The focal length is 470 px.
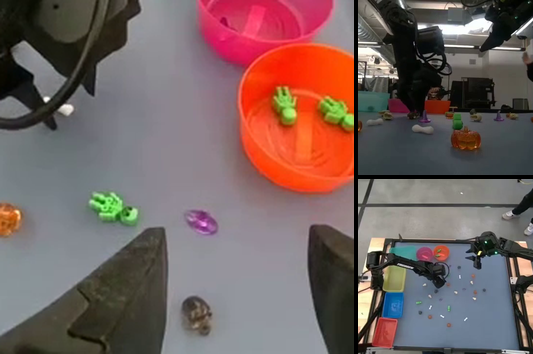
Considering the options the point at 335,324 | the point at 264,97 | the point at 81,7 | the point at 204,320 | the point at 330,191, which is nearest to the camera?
the point at 335,324

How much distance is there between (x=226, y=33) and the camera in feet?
1.228

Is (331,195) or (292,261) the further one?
(331,195)

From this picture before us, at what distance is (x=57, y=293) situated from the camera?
0.309 metres

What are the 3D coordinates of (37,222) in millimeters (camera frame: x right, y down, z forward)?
(-97, 32, 329)

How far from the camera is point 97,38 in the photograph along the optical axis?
24.7 centimetres

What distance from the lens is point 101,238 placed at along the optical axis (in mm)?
327

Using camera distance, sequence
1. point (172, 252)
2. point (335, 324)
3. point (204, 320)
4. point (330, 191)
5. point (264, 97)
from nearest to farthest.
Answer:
1. point (335, 324)
2. point (204, 320)
3. point (172, 252)
4. point (330, 191)
5. point (264, 97)

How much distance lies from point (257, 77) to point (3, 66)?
0.183 m

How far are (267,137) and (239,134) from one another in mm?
22

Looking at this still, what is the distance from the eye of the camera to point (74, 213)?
33.5 centimetres

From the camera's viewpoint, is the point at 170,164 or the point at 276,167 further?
the point at 170,164

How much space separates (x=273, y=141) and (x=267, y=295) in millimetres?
120

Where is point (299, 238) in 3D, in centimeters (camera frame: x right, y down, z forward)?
(8.8, 4.4, 33.7)

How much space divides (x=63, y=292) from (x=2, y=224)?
0.062m

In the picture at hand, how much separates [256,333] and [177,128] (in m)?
0.163

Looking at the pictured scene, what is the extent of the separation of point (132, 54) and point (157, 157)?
103 millimetres

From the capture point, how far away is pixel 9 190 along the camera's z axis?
0.339 meters

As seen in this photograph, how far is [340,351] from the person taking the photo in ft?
0.286

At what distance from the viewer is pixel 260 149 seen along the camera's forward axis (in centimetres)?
32.9

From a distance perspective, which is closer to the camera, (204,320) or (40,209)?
(204,320)

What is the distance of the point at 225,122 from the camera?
377 mm

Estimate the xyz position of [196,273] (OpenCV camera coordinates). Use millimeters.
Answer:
(13, 65, 320)
